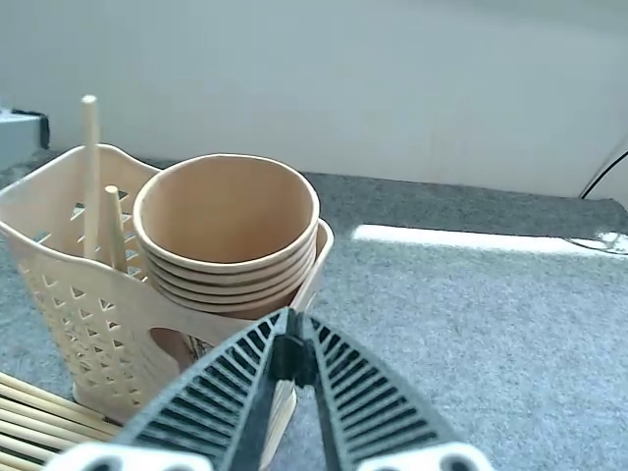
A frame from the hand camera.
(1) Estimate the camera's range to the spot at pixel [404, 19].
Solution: 43.4cm
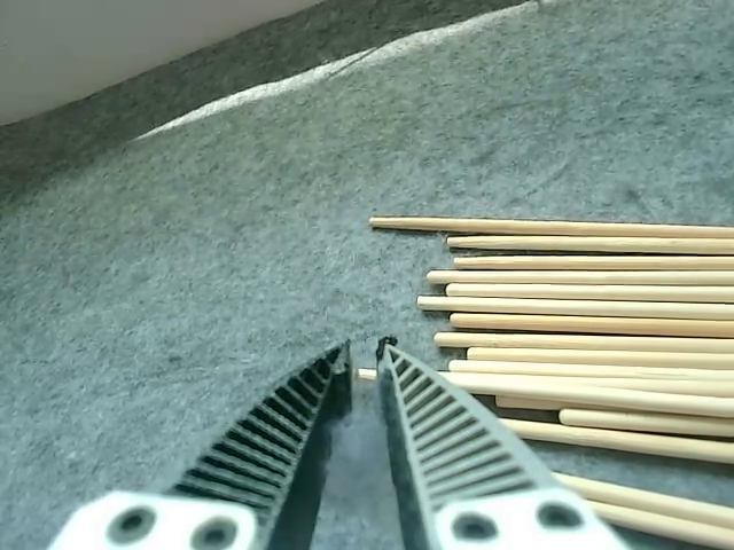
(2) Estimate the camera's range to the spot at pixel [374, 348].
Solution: 21.1cm
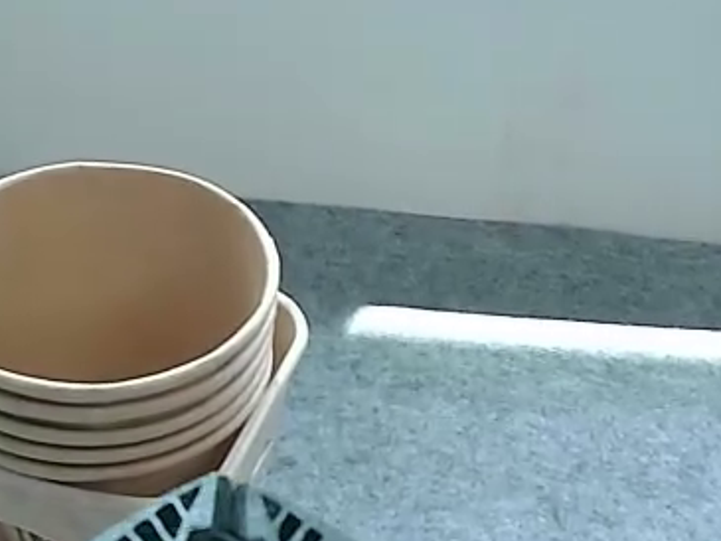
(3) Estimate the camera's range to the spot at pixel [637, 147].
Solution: 55.7cm
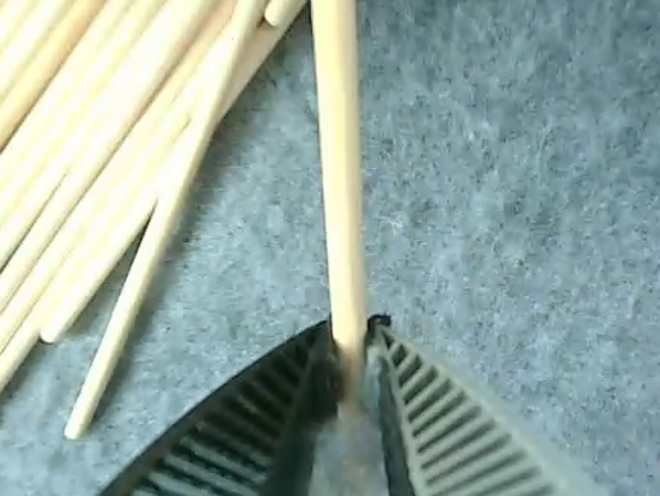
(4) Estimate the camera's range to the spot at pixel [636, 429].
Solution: 17.7cm
